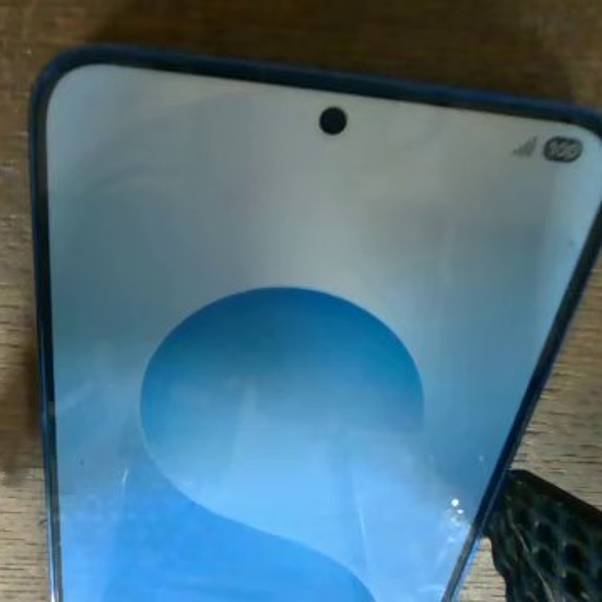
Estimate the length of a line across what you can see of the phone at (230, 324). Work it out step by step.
Physical size ≈ 7.8 cm
Edges: (39, 324), (566, 324)
Size in pixels = 566 − 39 = 527 px
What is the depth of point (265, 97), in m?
0.07
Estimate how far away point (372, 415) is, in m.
0.09
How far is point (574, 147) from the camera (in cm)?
6.8
